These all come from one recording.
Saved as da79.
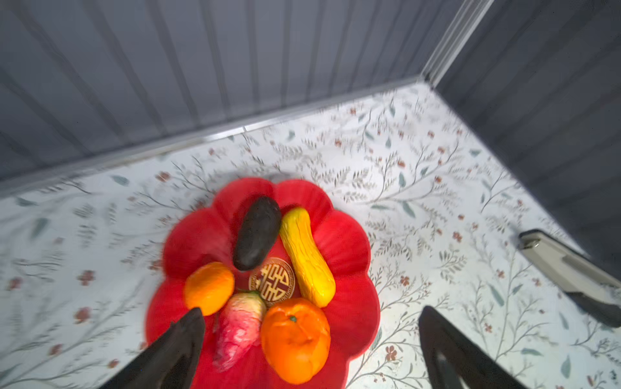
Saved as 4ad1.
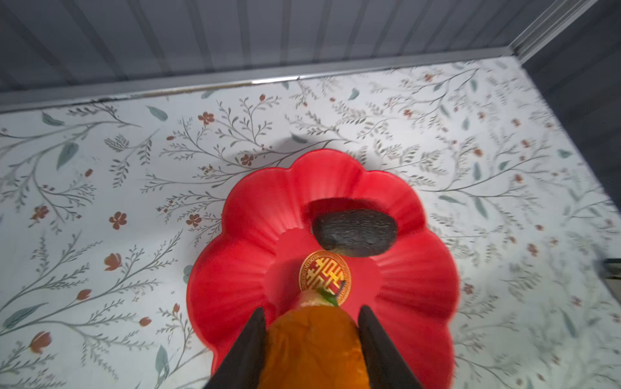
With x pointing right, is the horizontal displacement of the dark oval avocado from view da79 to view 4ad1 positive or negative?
Positive
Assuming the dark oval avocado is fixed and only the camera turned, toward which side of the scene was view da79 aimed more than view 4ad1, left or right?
Right
